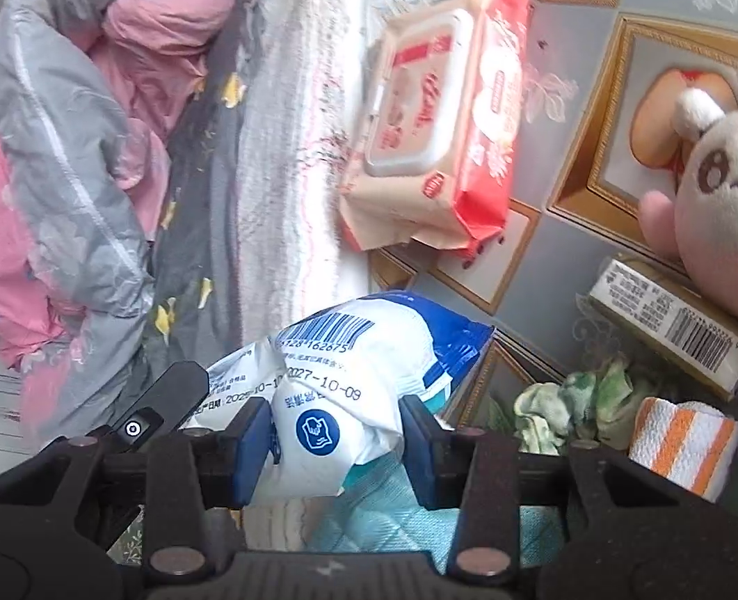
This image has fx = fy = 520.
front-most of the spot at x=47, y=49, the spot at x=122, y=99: spot at x=47, y=49
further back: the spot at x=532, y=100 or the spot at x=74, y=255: spot at x=74, y=255
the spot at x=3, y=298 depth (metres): 0.97
